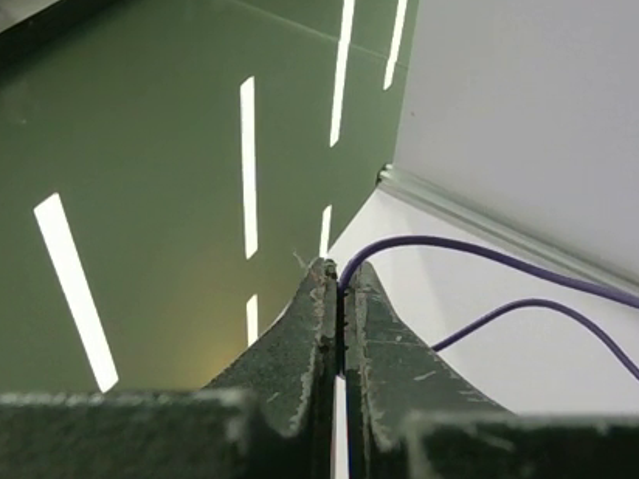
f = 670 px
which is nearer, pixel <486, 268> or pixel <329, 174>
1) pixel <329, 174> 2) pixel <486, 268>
2
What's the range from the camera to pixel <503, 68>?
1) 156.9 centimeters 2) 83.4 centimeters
2
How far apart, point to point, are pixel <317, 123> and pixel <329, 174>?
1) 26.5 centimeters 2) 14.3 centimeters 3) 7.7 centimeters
2
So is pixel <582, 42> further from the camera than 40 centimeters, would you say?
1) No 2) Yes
2
